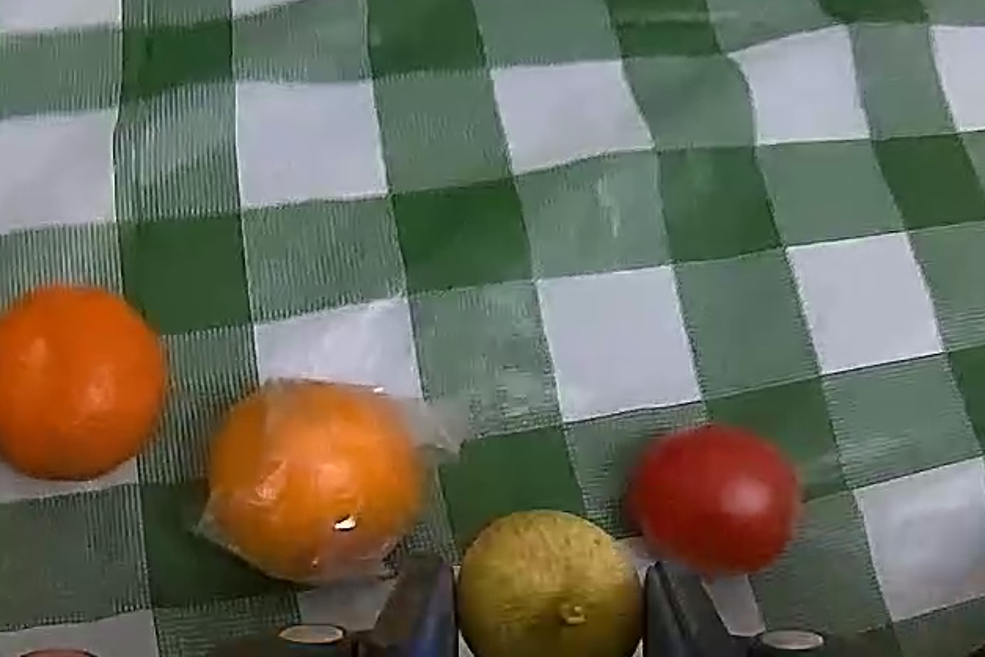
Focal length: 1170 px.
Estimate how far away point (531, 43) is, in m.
0.286
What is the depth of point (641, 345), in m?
0.258
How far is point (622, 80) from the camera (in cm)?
28.5
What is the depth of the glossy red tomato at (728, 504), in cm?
23.9
